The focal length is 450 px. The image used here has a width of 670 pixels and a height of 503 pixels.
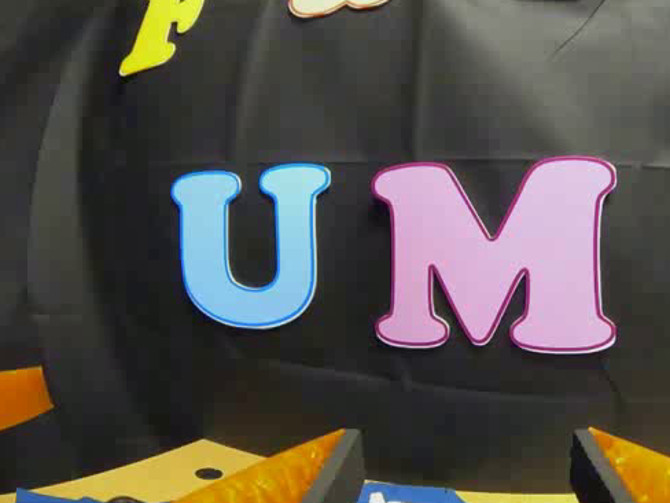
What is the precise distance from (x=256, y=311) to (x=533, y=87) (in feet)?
2.023

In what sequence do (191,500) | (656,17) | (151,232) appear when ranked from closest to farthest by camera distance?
(191,500) → (656,17) → (151,232)

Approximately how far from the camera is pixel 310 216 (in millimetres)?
715

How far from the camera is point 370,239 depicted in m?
0.676

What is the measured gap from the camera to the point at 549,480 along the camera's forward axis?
1.866ft

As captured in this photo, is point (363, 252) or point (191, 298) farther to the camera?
point (191, 298)

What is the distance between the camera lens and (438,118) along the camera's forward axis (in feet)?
2.095

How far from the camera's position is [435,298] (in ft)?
2.069

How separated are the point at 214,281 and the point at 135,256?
0.243 m

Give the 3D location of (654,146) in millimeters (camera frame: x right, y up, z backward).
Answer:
(456, 178, -500)

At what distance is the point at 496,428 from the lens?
60.1 centimetres

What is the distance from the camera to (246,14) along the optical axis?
0.824 metres

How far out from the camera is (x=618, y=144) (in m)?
0.524

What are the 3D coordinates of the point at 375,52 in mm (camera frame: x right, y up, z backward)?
(51, 388, -693)

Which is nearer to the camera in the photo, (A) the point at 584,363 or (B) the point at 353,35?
(A) the point at 584,363

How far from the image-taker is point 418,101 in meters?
0.654

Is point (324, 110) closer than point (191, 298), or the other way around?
point (324, 110)

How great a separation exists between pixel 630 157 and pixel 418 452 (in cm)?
63.3

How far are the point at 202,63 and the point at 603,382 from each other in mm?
1020

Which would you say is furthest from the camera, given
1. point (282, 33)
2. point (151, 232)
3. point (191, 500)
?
point (151, 232)

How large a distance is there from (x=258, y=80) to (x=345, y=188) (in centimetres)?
32.1

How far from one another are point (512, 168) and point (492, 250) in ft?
0.465

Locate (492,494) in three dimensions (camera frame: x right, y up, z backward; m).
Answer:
(0.235, -0.479, -0.615)
